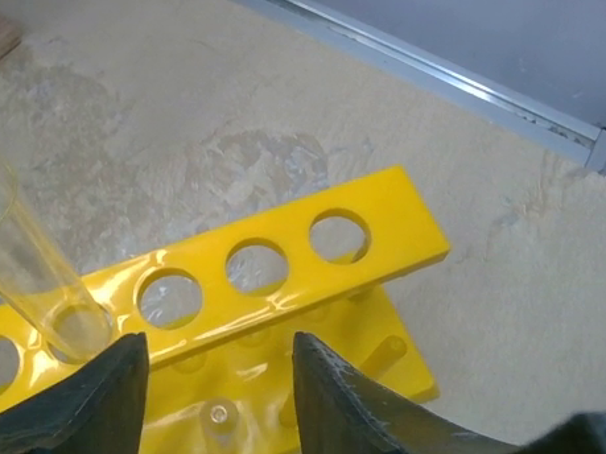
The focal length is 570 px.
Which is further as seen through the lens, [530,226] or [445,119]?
[445,119]

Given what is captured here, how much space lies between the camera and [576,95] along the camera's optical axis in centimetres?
38.8

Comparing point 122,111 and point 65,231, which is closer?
point 65,231

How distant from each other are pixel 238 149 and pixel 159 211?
0.195 ft

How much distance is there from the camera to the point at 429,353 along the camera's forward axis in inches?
11.32

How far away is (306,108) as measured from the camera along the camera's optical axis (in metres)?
0.347

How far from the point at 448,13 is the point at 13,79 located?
0.933 feet

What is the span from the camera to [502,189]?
0.335 m

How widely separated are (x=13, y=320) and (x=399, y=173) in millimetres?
147

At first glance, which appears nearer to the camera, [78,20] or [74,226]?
[74,226]

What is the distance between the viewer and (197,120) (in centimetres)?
33.5

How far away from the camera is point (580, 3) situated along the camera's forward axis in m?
0.346

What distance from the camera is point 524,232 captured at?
0.323 m

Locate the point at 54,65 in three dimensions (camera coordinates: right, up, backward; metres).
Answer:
(-0.158, 0.103, -0.344)

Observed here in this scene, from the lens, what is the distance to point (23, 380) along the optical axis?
0.172 metres

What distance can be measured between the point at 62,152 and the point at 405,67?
0.757 ft

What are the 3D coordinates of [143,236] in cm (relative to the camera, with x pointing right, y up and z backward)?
(-8.6, -0.5, -29.8)
